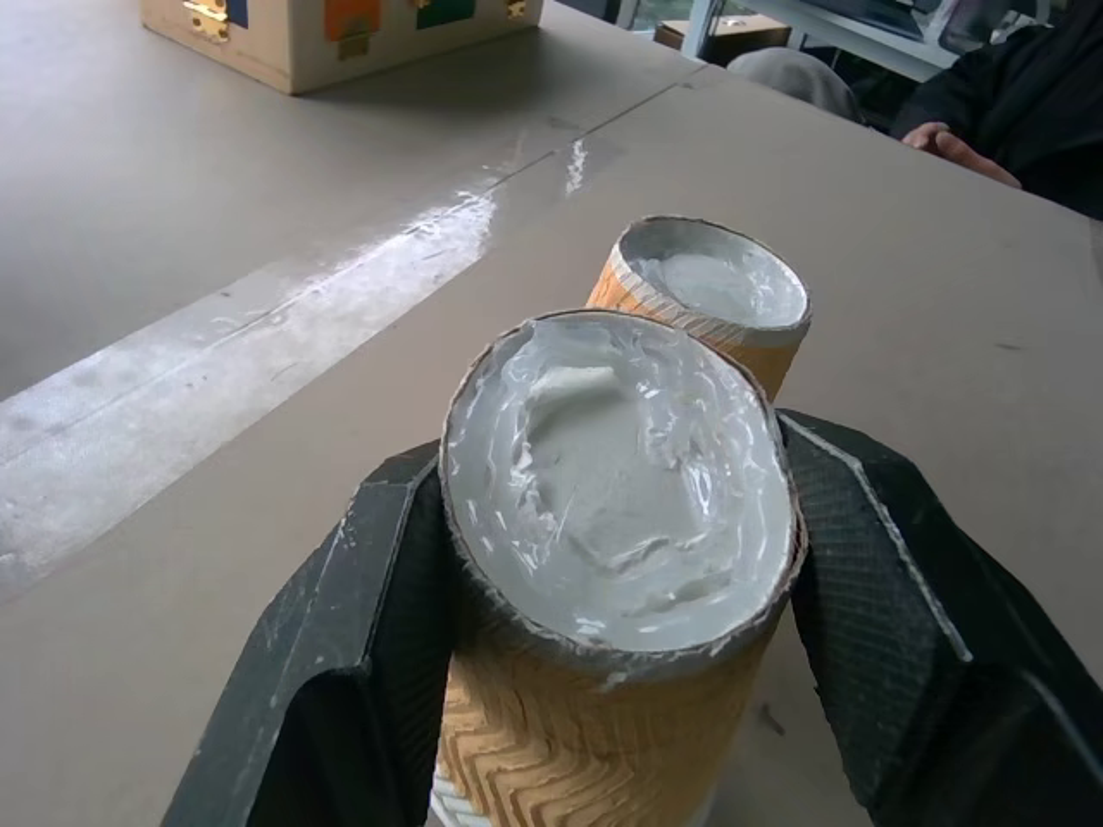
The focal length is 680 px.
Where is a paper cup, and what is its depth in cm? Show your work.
Pixel: (691, 274)
Edge pixels: (616, 244), (801, 340)
Size in the image = sqrt((801 - 616)^2 + (340 - 244)^2) = 208 px
Actual size ≈ 5.1 cm
Depth = focal length * actual size / size in the image = 680 * 5.1 / 208 = 16.7 cm
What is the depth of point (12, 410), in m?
0.20
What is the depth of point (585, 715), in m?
0.08
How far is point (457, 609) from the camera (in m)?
0.08
